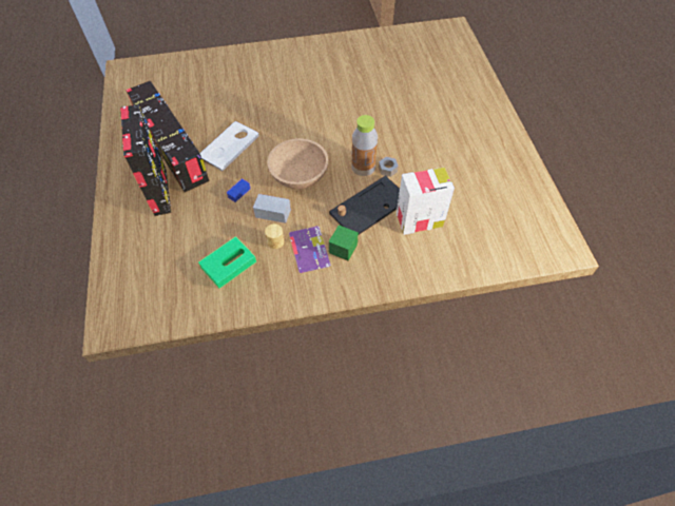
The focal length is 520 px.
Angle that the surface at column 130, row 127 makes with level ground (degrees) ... 0
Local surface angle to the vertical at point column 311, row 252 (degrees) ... 90
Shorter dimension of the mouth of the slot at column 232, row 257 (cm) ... 1.5
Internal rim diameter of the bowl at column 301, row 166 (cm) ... 10.1
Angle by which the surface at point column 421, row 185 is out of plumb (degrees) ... 90
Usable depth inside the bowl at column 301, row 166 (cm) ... 3.8
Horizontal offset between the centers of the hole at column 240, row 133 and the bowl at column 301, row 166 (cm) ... 16.0
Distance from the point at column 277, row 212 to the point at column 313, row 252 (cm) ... 9.4
